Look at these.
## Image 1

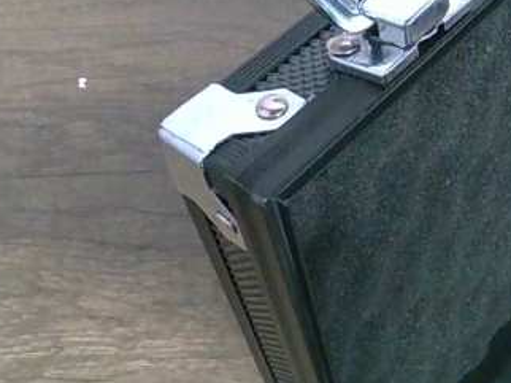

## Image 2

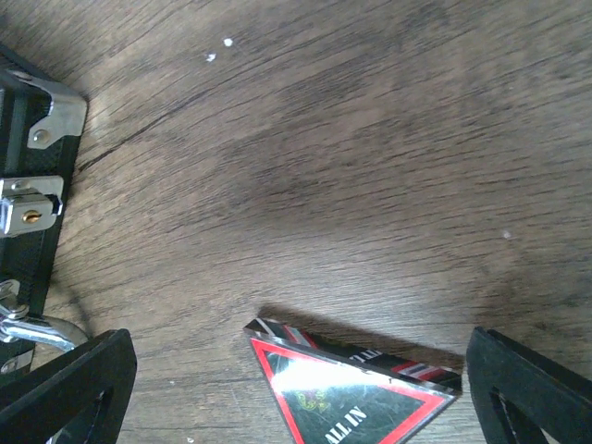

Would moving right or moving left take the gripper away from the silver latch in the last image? right
